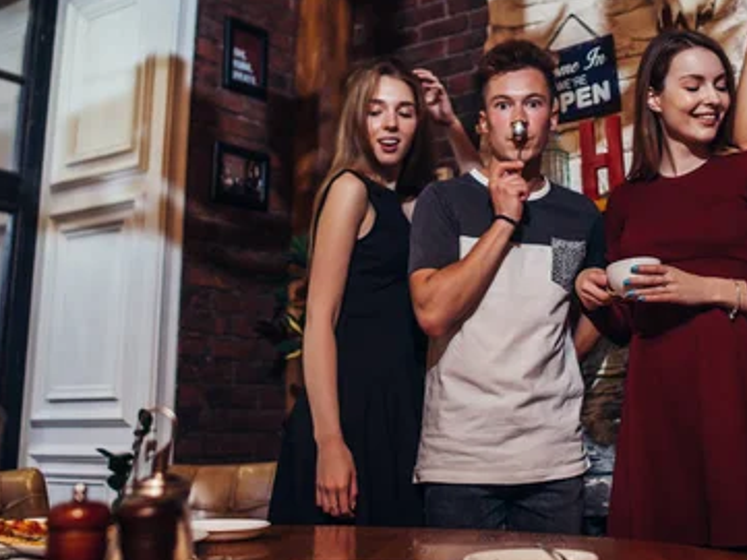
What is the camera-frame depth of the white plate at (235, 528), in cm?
128.9
